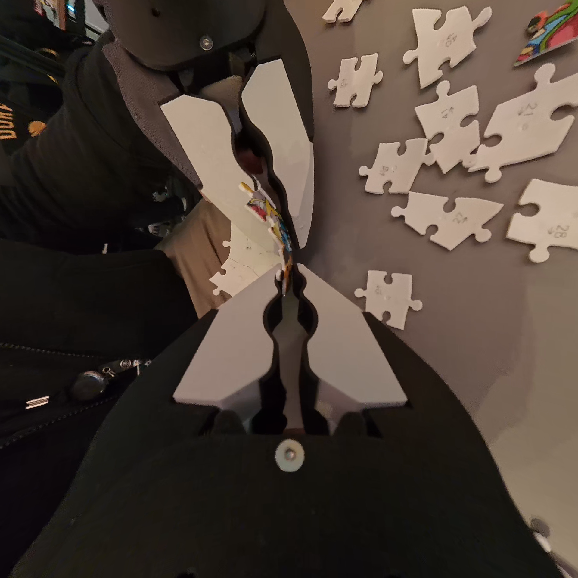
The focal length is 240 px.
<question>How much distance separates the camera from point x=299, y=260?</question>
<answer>About 19.1 cm.</answer>
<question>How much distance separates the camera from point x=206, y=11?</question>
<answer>About 11.1 cm.</answer>
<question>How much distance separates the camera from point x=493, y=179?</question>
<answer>About 10.5 cm.</answer>
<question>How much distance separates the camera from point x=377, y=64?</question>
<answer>About 14.5 cm.</answer>
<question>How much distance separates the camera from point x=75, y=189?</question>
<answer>About 26.3 cm.</answer>
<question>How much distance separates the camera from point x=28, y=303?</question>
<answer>About 22.5 cm.</answer>
